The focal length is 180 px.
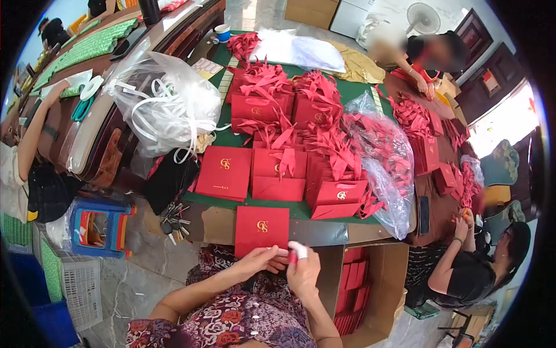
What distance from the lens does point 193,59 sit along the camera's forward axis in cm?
60.7

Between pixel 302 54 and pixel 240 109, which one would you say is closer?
pixel 240 109

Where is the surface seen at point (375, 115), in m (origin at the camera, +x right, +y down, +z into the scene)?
(0.350, -0.189, 0.500)

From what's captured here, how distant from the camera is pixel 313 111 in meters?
0.49

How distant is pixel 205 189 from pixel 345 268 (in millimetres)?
689

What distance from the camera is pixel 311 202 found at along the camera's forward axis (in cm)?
47.7

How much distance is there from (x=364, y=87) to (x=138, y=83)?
89.4 centimetres

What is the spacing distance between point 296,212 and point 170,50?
615 mm

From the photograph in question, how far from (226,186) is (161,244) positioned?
701 mm

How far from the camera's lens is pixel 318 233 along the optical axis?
484 mm

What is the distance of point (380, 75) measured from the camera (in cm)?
72.7

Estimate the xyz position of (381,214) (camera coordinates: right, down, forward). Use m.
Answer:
(0.366, 0.139, 0.495)

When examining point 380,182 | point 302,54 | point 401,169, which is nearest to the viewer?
point 380,182

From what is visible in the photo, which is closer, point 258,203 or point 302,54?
point 258,203

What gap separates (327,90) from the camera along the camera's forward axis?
0.48 meters

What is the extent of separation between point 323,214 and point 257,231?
18.5 centimetres

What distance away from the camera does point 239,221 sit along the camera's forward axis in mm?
462

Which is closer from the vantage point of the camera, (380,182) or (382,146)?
(380,182)

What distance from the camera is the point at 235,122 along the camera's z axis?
479 mm

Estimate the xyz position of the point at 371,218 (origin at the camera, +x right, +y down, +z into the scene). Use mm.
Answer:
(325, 146, 493)

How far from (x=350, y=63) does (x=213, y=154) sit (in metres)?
0.79

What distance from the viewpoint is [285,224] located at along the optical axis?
1.526ft

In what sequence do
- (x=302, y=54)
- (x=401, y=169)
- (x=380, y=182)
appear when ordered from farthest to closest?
(x=302, y=54) → (x=401, y=169) → (x=380, y=182)
